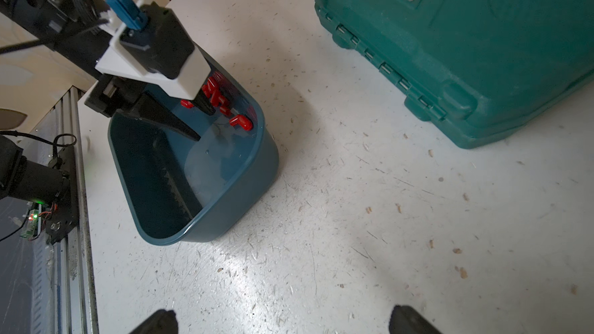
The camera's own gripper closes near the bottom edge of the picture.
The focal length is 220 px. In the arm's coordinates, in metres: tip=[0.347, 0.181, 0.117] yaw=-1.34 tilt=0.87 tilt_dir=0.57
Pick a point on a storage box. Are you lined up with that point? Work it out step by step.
Storage box: pixel (229, 196)
Spot straight below the gripper: (326, 303)
Offset right in the picture ≈ -0.072 m
Offset up in the picture ≈ 0.083 m
Picture right, in the arm's axes = (cos(yaw), sin(yaw)) = (cos(-1.34), sin(-1.34)) = (0.229, -0.973)
Picture up, in the arm's axes = (-sin(yaw), cos(yaw)) = (0.973, 0.229)
Move = offset right * picture right + offset up * picture up = -0.072 * (0.229, -0.973) + 0.083 * (0.973, 0.229) = (0.064, 0.089) m
Target = tip + move = (0.347, 0.181) + (0.064, 0.089) = (0.411, 0.270) m
Distance to move = sqrt(0.064^2 + 0.089^2) = 0.110 m
Lined up (within 0.02 m)? 0.110 >= 0.02, so no
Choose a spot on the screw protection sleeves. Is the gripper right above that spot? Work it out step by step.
Screw protection sleeves: pixel (216, 92)
Spot straight below the gripper: (326, 303)
Offset right in the picture ≈ -0.122 m
Offset up in the picture ≈ 0.230 m
Picture right, in the arm's axes = (cos(yaw), sin(yaw)) = (cos(-1.34), sin(-1.34)) = (0.229, -0.973)
Picture up, in the arm's axes = (-sin(yaw), cos(yaw)) = (0.973, 0.229)
Move = offset right * picture right + offset up * picture up = -0.122 * (0.229, -0.973) + 0.230 * (0.973, 0.229) = (0.196, 0.171) m
Target = tip + move = (0.347, 0.181) + (0.196, 0.171) = (0.543, 0.352) m
Distance to move = sqrt(0.196^2 + 0.171^2) = 0.260 m
Lined up (within 0.02 m)? 0.260 >= 0.02, so no
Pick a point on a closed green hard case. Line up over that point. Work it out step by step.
Closed green hard case: pixel (473, 68)
Spot straight below the gripper: (326, 303)
Offset right in the picture ≈ 0.118 m
Offset up in the picture ≈ 0.143 m
Picture right, in the arm's axes = (cos(yaw), sin(yaw)) = (cos(-1.34), sin(-1.34)) = (0.229, -0.973)
Picture up, in the arm's axes = (-sin(yaw), cos(yaw)) = (0.973, 0.229)
Move = offset right * picture right + offset up * picture up = 0.118 * (0.229, -0.973) + 0.143 * (0.973, 0.229) = (0.166, -0.082) m
Target = tip + move = (0.347, 0.181) + (0.166, -0.082) = (0.513, 0.099) m
Distance to move = sqrt(0.166^2 + (-0.082)^2) = 0.185 m
Lined up before the move (within 0.02 m)? 0.185 >= 0.02, so no
